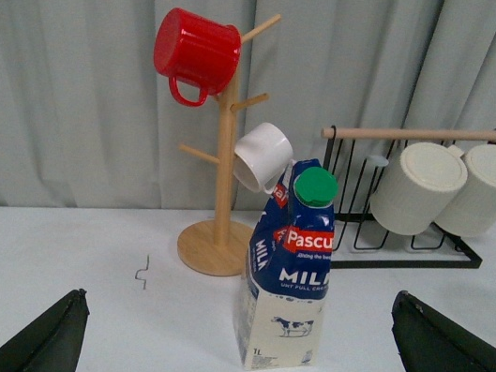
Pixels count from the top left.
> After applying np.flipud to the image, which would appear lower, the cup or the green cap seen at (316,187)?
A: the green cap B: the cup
B: the cup
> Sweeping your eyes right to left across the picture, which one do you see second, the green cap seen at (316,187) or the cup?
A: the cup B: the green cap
A: the cup
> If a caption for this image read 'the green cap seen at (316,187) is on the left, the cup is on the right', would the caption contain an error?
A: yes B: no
A: yes
